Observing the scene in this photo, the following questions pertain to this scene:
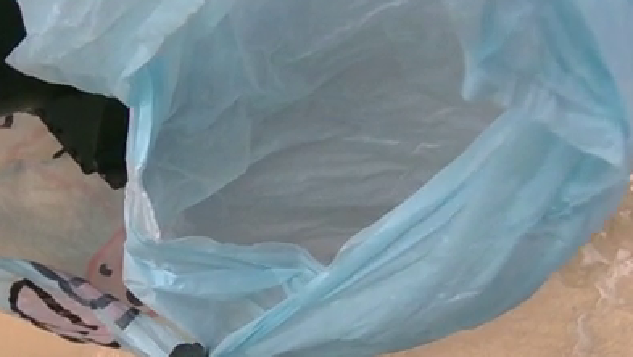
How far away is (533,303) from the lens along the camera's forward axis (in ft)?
0.89

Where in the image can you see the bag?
[359, 89]

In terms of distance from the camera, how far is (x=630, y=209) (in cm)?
26.3

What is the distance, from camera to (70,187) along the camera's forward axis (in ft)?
0.78

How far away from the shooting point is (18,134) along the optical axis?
0.23 metres

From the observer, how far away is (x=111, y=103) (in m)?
0.20

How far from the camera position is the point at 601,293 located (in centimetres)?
26.5
